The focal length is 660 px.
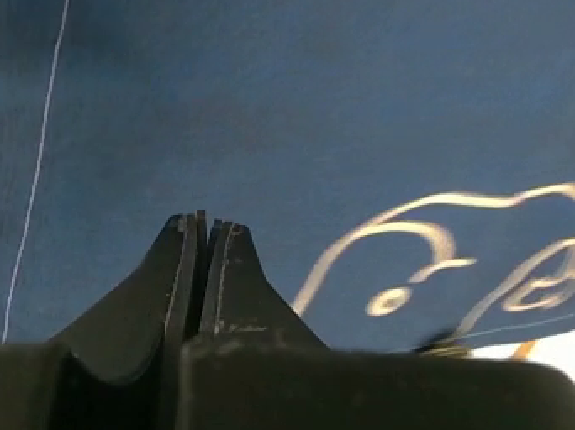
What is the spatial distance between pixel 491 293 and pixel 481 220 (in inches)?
2.97

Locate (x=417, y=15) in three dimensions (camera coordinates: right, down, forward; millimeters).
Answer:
(40, -61, 202)

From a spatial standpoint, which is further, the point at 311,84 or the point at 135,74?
the point at 311,84

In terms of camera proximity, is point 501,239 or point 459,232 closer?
point 459,232

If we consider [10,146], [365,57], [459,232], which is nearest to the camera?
[10,146]

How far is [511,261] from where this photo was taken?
0.356m

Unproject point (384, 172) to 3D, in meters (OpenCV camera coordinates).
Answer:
(0.035, -0.016, 0.247)

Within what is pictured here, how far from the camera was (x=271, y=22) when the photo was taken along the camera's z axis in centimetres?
17.6

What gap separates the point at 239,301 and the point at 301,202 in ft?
0.458

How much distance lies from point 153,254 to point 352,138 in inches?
4.73

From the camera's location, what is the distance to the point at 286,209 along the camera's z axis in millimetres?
233

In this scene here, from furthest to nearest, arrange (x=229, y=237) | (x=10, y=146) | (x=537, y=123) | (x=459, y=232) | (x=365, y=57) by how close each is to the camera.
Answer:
(x=459, y=232)
(x=537, y=123)
(x=365, y=57)
(x=10, y=146)
(x=229, y=237)

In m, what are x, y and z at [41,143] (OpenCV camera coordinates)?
(-0.064, -0.018, 0.165)

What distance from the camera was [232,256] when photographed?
119 mm

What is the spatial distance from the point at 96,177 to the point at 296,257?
98mm

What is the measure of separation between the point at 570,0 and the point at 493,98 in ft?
0.138

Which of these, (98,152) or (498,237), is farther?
(498,237)

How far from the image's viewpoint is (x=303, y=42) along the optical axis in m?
0.187

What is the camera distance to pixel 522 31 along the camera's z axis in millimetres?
232

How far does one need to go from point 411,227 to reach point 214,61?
13.8 centimetres

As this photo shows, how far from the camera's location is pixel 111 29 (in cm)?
15.3

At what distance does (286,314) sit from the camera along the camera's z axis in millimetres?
94

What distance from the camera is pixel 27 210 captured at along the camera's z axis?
0.177m
